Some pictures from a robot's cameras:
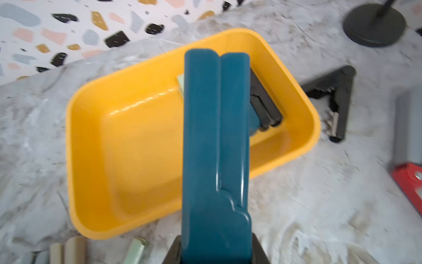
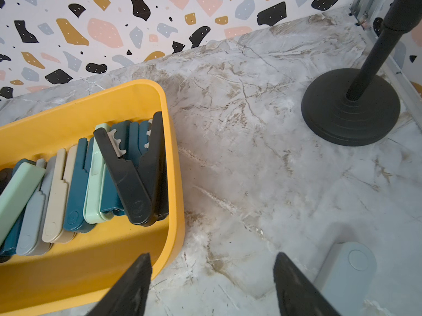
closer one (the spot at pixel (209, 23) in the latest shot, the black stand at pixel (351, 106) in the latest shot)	the black stand at pixel (351, 106) in the latest shot
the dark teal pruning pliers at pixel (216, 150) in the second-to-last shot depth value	7.4 cm
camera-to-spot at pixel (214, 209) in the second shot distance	24.6 cm
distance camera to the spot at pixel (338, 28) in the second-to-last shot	40.5 cm
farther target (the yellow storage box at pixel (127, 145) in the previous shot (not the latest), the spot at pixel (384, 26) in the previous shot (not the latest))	the spot at pixel (384, 26) in the previous shot (not the latest)
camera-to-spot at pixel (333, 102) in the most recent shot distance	24.8 cm
